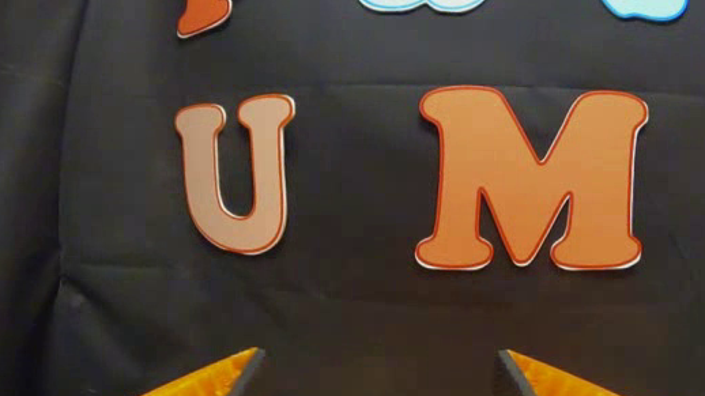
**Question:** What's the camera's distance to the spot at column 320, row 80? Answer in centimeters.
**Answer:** It's roughly 69.0 cm from the lens.

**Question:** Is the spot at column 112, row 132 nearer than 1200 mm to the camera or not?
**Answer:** yes

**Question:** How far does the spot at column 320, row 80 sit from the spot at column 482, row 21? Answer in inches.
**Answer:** roughly 11.6 in

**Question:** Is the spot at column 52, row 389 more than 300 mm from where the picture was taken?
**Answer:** yes

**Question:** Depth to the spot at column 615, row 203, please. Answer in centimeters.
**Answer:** About 60.1 cm from the camera.

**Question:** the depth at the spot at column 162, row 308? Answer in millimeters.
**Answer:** 768 mm, roughly.

